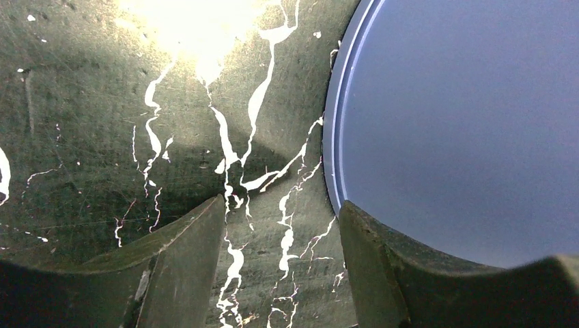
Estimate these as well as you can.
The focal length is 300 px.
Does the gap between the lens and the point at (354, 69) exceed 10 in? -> No
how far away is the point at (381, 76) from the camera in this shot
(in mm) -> Depth: 152 mm.
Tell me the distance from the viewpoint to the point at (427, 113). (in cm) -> The camera is 13.8 cm from the point at (427, 113).
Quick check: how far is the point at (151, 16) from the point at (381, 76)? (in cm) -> Close to 10.9 cm.
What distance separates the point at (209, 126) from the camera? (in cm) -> 13.7 cm.
